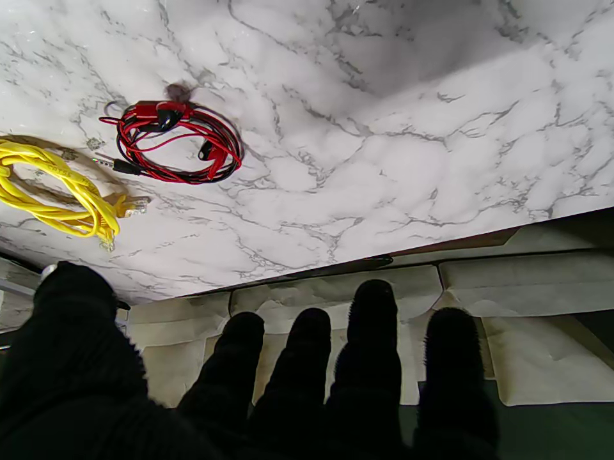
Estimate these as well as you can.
Need the farther of pixel (293, 300) and pixel (598, 109) from the camera. Answer in a sentence. -> In terms of distance to the camera, between pixel (293, 300) and pixel (598, 109) the larger belongs to pixel (293, 300).
Please report the distance between the lens and pixel (9, 282). Round it. Answer in a sentence. -> Seen from the camera, pixel (9, 282) lies at a depth of 33 centimetres.
Can you tell how far pixel (95, 259) is from the camera? Round it. Answer in a sentence. -> The estimated depth of pixel (95, 259) from the camera is 36 centimetres.
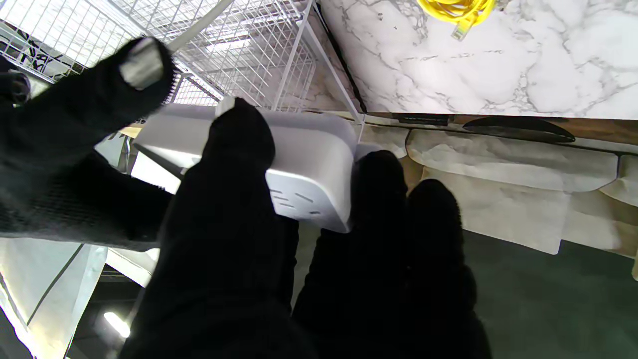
Need the farther of pixel (524, 138) and pixel (411, 109) from the camera. Answer in a sentence. -> In terms of distance to the camera, between pixel (524, 138) and pixel (411, 109) the larger belongs to pixel (524, 138).
Please report the distance between the lens and pixel (210, 179). Round it. Answer in a sentence. -> Seen from the camera, pixel (210, 179) lies at a depth of 7 centimetres.
Can you tell how far pixel (532, 287) is from the camera? Round it. Answer in a sentence. -> The estimated depth of pixel (532, 287) from the camera is 56 centimetres.
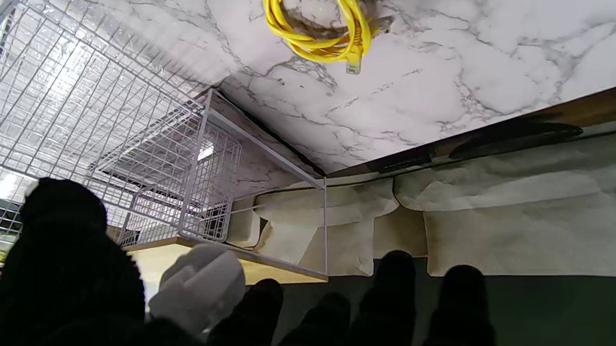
Need the farther of pixel (499, 36) and pixel (462, 195) from the camera. Answer in a sentence. -> In terms of distance to the camera, between pixel (499, 36) and pixel (462, 195) the larger belongs to pixel (462, 195).
Please report the distance between the lens and pixel (522, 21). Round it. Answer in a sentence. -> Seen from the camera, pixel (522, 21) lies at a depth of 26 centimetres.
Can you tell how far pixel (73, 33) is from the camera? Round it. Answer in a sentence. -> The estimated depth of pixel (73, 33) from the camera is 26 centimetres.
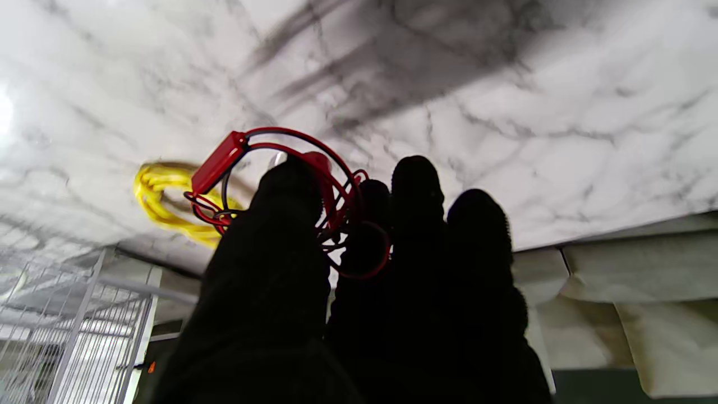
Need the farther of pixel (581, 303) and pixel (435, 134) from the camera. Answer in a sentence. -> In terms of distance to the camera, between pixel (581, 303) and pixel (435, 134) the larger belongs to pixel (581, 303).
Please report the distance between the lens and pixel (309, 124). Round it. Answer in a sentence. -> Seen from the camera, pixel (309, 124) lies at a depth of 18 centimetres.
Can you tell how far pixel (179, 283) is from the camera? Round it. Answer in a sentence. -> The estimated depth of pixel (179, 283) from the camera is 37 centimetres.
